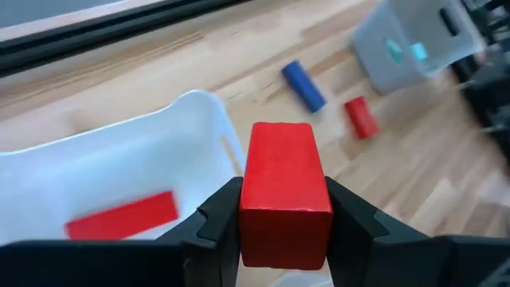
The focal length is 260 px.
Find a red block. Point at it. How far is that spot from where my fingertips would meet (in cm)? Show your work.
Where the fingertips would meet: pixel (280, 191), depth ≈ 11.0 cm
Red block: pixel (282, 191), depth ≈ 8.3 cm
Ahead = object depth − fingertip depth = 8.3 − 11.0 = -2.7 cm
Right of the fingertips ≈ -0.2 cm
Down from the fingertips ≈ -0.4 cm
Distance = √(ahead² + right² + down²) = √((-2.7)² + (-0.2)² + (-0.4)²) = 2.7 cm
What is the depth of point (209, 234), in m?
0.06
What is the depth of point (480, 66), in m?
0.56
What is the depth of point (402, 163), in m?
0.42
